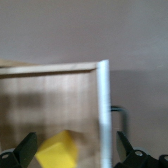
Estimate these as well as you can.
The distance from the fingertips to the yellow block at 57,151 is 46 millimetres.
